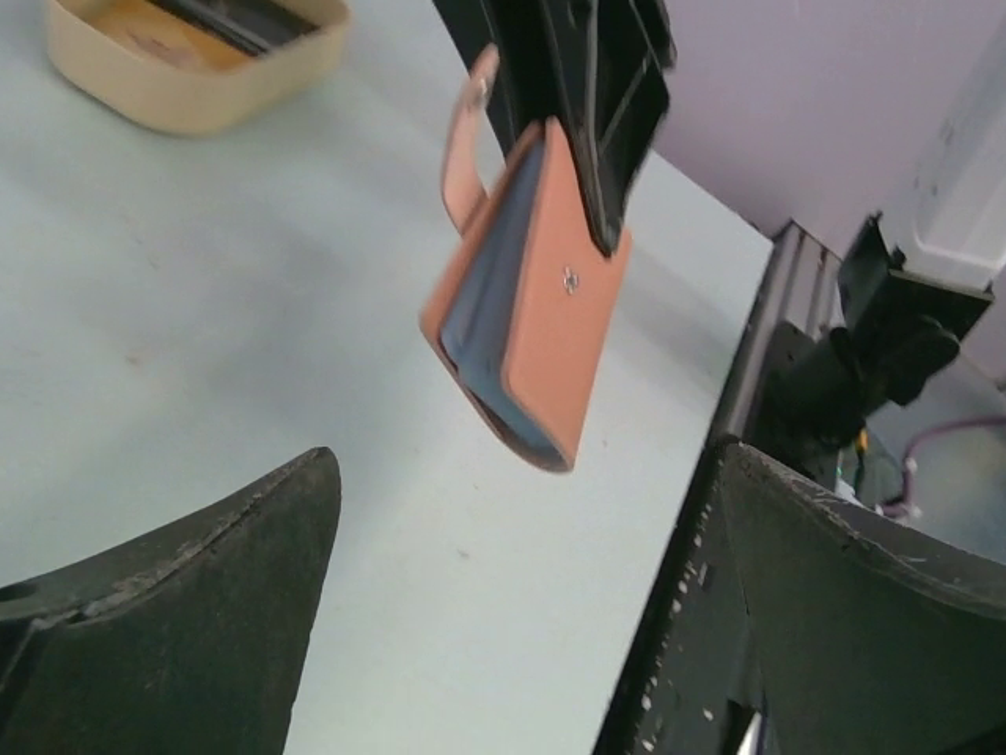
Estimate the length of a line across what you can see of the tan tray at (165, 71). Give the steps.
True size ≈ 15.9 cm
Edges: (55, 68), (330, 68)
Size in the image = 330 - 55 = 275 px
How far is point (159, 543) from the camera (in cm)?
9.1
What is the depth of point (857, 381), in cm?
42.5
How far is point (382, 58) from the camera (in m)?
0.530
